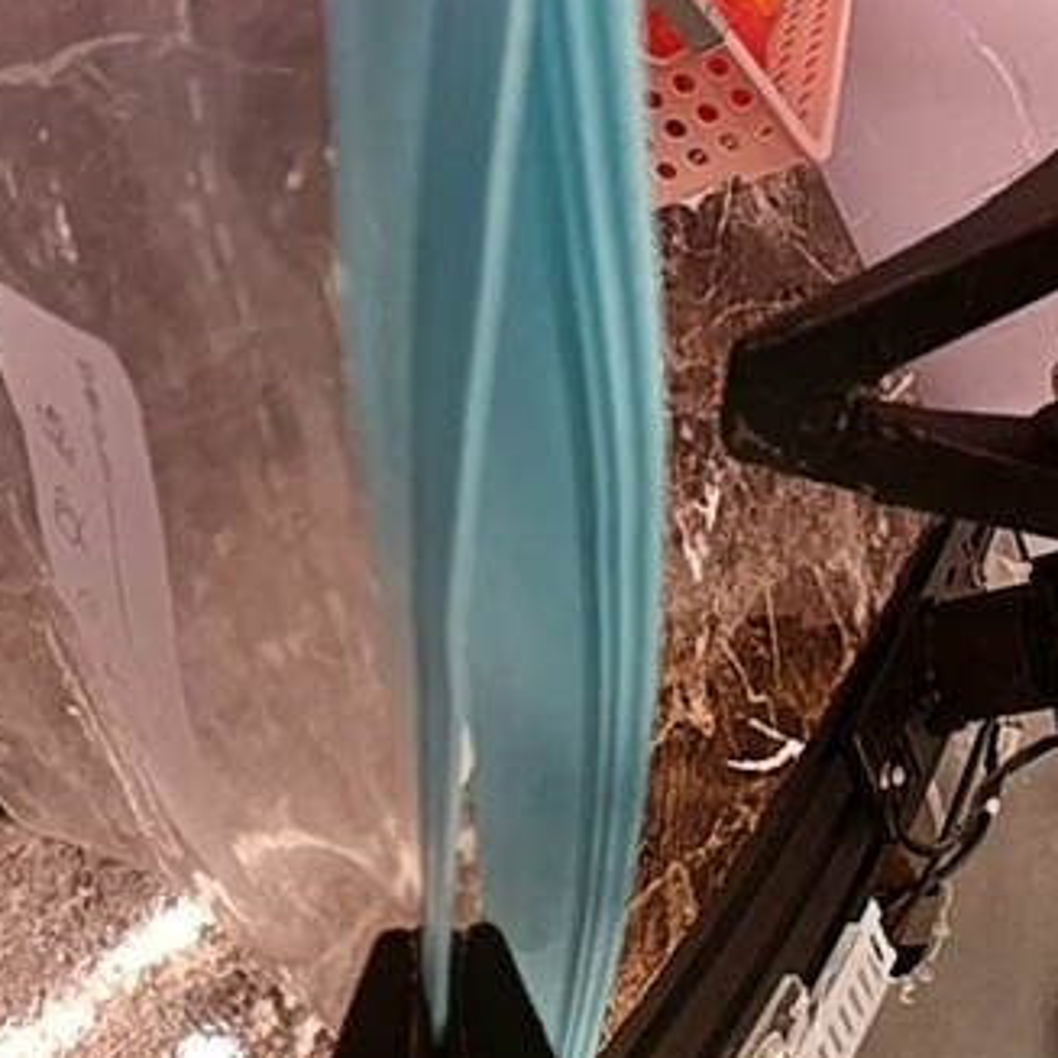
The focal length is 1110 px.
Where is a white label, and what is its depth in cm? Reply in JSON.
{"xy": [66, 380], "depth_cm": 23.6}
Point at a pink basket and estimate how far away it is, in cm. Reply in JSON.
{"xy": [726, 118], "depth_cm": 38.7}
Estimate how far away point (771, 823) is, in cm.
38.4
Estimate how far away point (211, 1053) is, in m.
0.221
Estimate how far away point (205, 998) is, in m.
0.225
